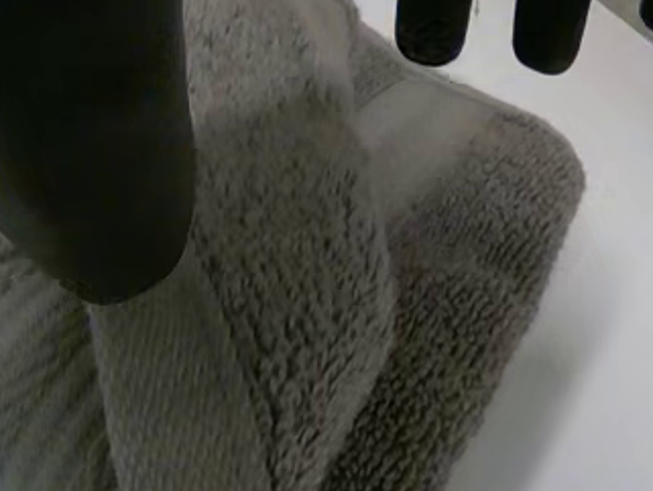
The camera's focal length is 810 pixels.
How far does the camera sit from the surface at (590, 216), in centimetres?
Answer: 32.0
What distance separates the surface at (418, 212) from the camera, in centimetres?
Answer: 21.6
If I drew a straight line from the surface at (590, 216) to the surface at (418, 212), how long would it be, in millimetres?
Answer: 133
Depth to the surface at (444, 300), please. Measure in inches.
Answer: 7.4
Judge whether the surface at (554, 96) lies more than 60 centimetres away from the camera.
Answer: no
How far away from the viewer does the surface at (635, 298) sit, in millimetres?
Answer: 287
